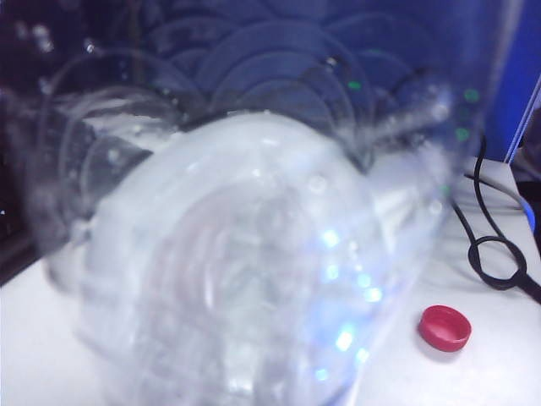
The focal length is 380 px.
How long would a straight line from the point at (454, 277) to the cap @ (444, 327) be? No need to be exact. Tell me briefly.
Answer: It comes to 4cm.
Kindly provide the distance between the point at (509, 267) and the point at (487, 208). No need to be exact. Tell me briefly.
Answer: It comes to 6cm.
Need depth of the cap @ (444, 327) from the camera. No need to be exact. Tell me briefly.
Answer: Around 20cm.
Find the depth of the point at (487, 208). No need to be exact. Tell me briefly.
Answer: Looks like 30cm.
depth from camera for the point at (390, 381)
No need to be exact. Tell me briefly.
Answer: Estimated at 18cm.
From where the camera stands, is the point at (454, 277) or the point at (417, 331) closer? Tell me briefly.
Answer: The point at (417, 331), I think.
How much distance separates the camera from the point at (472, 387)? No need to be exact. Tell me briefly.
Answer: Estimated at 18cm.
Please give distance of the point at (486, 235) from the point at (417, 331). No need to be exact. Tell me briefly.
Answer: 11cm
